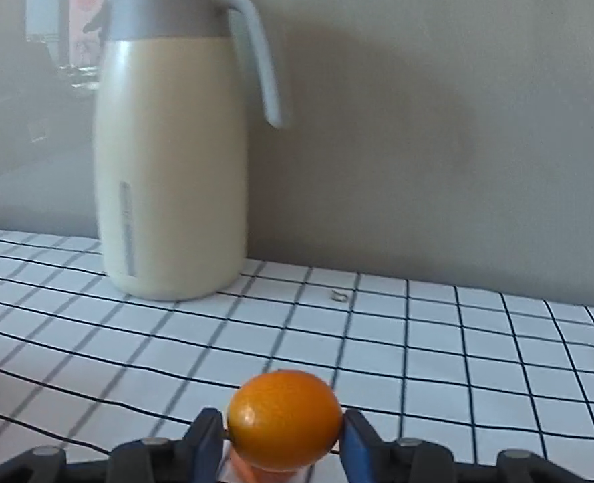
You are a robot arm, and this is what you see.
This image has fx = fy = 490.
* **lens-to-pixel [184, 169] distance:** 37.1 centimetres
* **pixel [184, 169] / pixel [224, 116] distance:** 5.2 centimetres
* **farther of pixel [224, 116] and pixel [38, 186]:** pixel [38, 186]
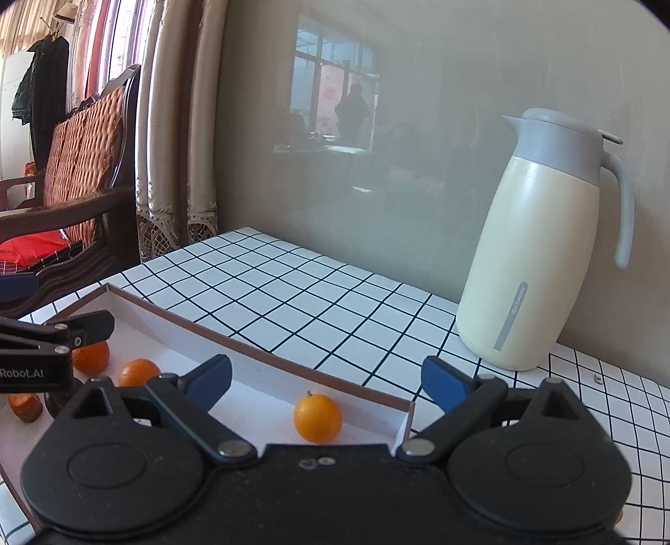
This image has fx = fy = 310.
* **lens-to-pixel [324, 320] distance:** 35.5 centimetres
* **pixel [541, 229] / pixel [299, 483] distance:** 28.6 centimetres
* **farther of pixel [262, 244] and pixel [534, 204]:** pixel [262, 244]
